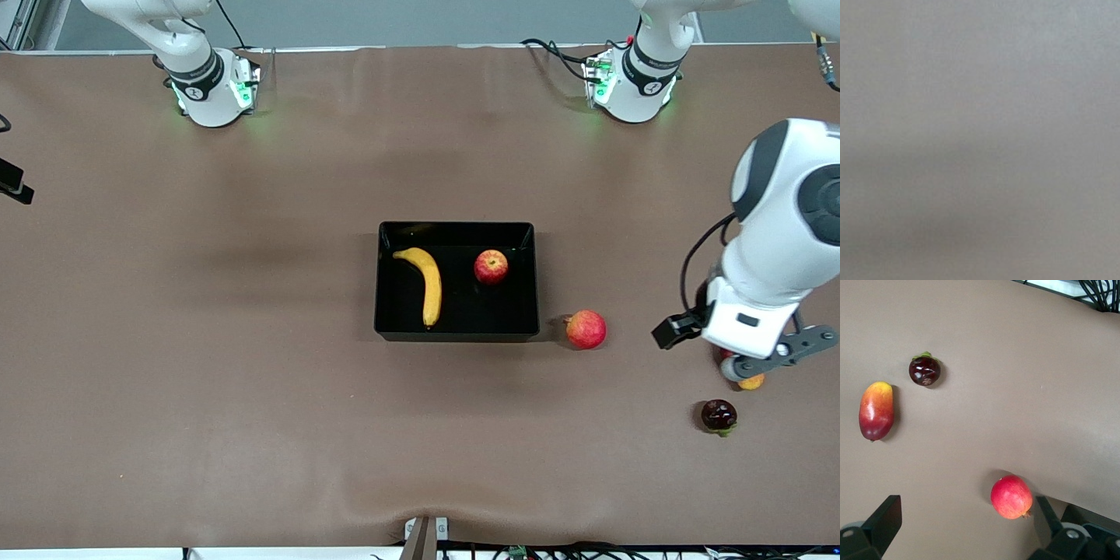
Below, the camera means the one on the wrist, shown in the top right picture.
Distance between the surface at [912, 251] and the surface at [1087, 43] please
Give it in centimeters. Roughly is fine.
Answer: about 33 cm
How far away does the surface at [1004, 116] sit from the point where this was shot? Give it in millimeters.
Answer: about 615 mm
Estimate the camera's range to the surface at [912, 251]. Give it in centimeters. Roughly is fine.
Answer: about 65 cm
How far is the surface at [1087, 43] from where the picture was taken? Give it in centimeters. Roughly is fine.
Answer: about 60 cm
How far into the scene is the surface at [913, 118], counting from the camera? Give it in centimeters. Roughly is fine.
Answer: about 62 cm
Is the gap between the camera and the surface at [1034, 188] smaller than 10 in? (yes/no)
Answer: no
